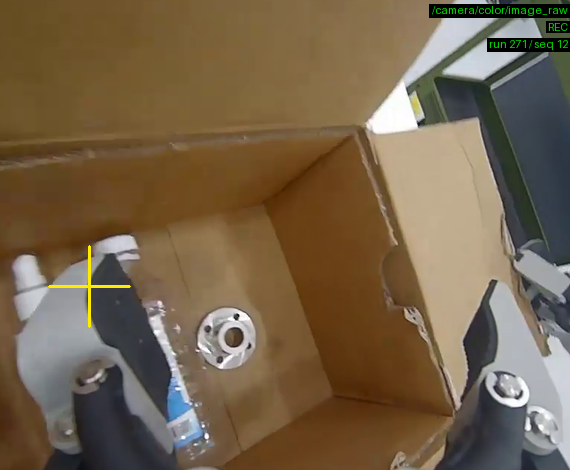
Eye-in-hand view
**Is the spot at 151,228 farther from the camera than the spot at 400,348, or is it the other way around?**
The spot at 151,228

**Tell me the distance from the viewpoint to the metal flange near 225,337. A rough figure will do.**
Approx. 33 cm

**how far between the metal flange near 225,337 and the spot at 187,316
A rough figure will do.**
Approx. 4 cm

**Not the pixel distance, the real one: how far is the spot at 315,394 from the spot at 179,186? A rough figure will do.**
Approx. 25 cm

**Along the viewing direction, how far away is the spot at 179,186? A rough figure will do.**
Approx. 26 cm

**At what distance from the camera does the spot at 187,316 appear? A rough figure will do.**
Approx. 33 cm

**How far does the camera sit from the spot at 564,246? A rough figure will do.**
Approx. 110 cm

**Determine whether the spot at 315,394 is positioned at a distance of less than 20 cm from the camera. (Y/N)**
N

